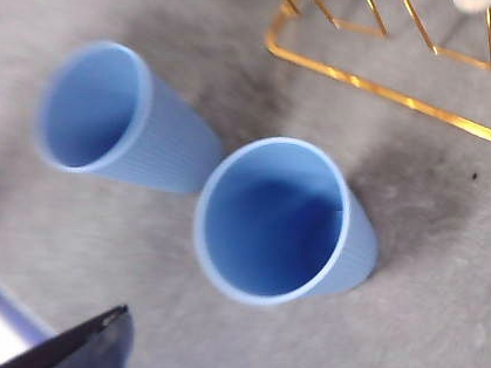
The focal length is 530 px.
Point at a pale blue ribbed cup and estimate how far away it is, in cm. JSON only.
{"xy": [113, 121], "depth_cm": 37.3}
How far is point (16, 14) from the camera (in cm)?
52.3
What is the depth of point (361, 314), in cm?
34.0
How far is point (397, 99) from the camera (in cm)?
36.3
